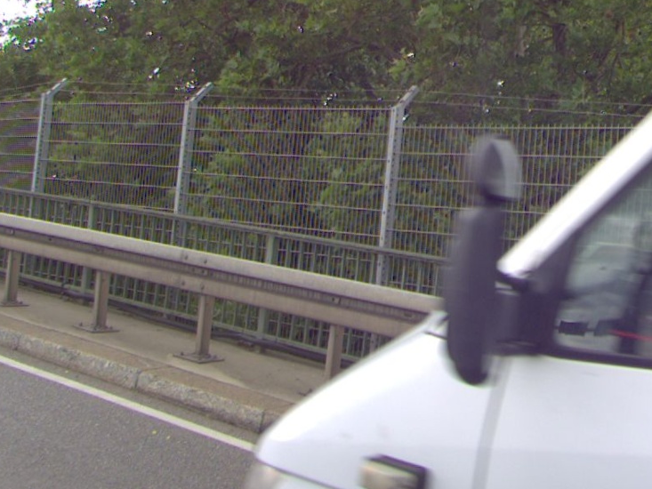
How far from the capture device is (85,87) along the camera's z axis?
13502 mm

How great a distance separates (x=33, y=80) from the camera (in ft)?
61.5

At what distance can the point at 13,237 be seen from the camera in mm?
8779

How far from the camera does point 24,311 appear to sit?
867 centimetres

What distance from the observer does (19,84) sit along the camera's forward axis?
1871cm
